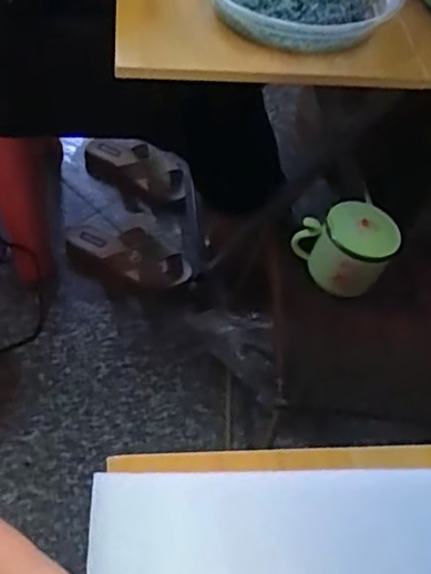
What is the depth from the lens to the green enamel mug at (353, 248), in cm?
72.3
